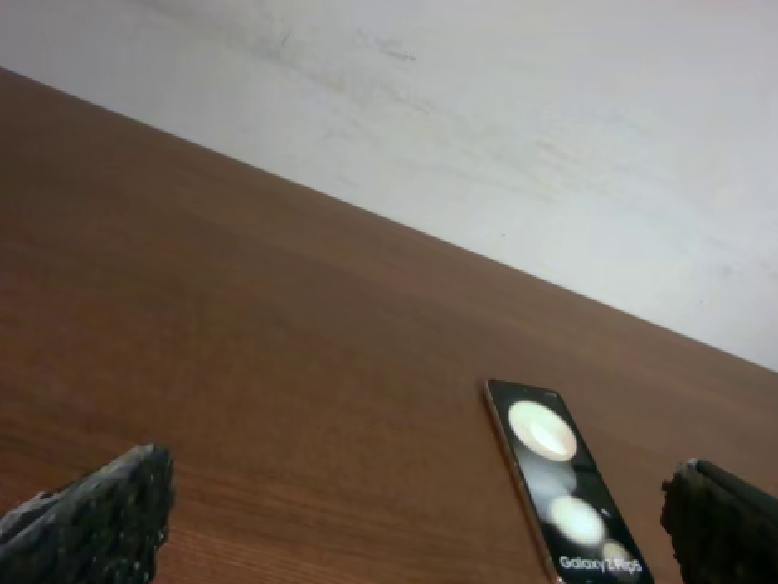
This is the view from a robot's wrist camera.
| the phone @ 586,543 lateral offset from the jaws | Right: 9.5 cm |
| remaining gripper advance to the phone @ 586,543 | 15.6 cm |
